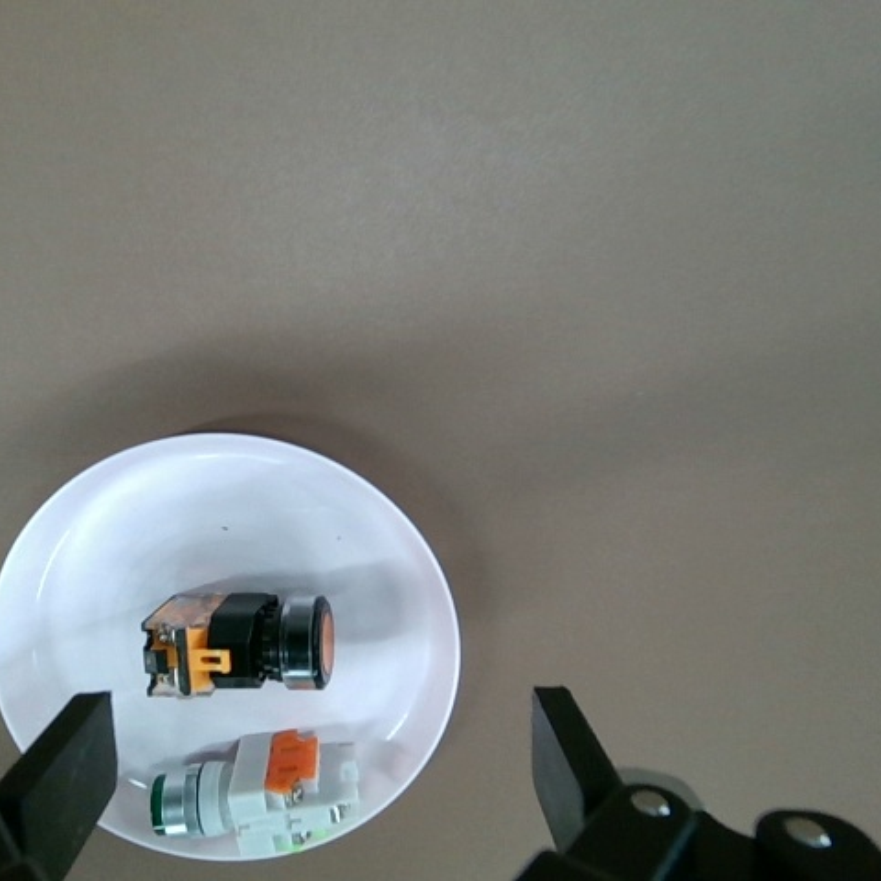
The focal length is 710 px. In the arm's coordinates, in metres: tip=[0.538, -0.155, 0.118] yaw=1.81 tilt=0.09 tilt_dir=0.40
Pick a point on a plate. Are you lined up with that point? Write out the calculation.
Plate: at (191, 512)
Going straight down, the gripper lands at: (334, 529)
Error right in the picture: about -0.057 m
Error up in the picture: about 0.009 m
Picture right, in the arm's axes = (cos(yaw), sin(yaw)) = (cos(1.81), sin(1.81)) = (-0.237, 0.972)
Picture up, in the arm's axes = (-sin(yaw), cos(yaw)) = (-0.972, -0.237)
Move = error right * picture right + error up * picture up = -0.057 * (-0.237, 0.972) + 0.009 * (-0.972, -0.237) = (0.005, -0.058) m
Target = tip + move = (0.538, -0.155) + (0.005, -0.058) = (0.543, -0.213) m
Distance to move = sqrt(0.005^2 + (-0.058)^2) = 0.058 m
Lined up (within 0.02 m)? 0.058 >= 0.02, so no
